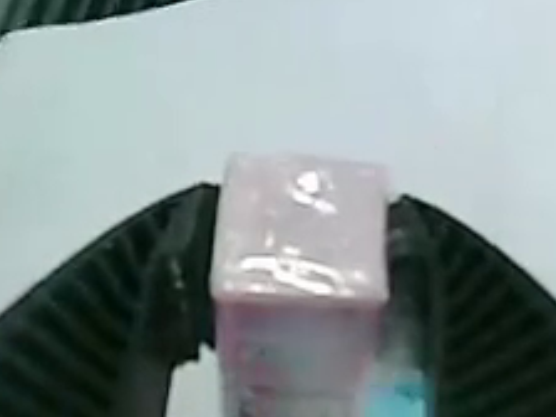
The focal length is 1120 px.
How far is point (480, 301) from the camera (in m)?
0.11
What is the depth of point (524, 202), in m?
0.44
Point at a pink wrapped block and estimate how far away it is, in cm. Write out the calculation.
Position in the image: (304, 343)
Edges: (214, 336), (381, 336)
Size in pixels = 381 − 214 = 167 px
Physical size ≈ 1.9 cm
Distance from the camera = focal length × physical size ÷ size in pixels = 1120 × 1.9 ÷ 167 = 12.7 cm
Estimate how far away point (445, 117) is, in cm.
48.5
